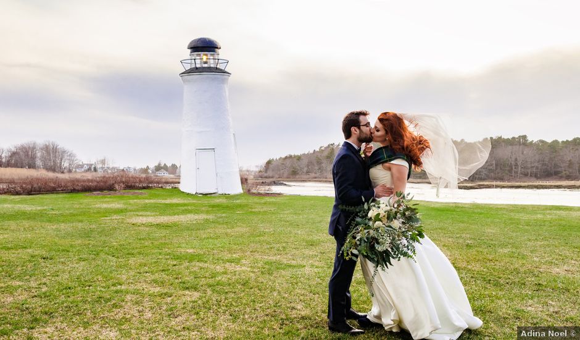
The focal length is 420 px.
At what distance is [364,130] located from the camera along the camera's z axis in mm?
4793

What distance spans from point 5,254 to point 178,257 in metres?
3.77

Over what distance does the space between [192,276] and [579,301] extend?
6079mm

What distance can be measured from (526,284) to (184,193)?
23593 mm

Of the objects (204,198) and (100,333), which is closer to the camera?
(100,333)

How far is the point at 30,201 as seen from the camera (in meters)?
22.8

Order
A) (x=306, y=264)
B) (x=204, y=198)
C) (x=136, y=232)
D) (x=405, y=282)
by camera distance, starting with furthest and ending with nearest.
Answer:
(x=204, y=198)
(x=136, y=232)
(x=306, y=264)
(x=405, y=282)

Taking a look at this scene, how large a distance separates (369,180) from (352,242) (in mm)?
759

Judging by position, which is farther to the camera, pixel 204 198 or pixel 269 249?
pixel 204 198

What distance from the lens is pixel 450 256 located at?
9.20 metres

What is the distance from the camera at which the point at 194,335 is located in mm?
5023

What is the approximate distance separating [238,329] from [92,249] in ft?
20.0

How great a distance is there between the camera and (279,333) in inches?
200

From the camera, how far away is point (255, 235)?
12.1 m

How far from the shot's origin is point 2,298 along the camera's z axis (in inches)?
245

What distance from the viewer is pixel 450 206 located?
21.3 m

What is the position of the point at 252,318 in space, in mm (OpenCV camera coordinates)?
(-493, 1950, 5570)

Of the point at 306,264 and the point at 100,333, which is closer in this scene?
the point at 100,333

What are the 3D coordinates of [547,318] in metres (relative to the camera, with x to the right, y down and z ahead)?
(3.32, 1.90, 5.44)

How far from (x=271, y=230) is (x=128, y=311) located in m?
7.37

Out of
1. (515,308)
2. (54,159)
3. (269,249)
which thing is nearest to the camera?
(515,308)

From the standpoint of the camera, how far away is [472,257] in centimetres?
907

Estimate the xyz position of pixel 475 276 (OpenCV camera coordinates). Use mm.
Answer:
(3306, 1887, 7527)
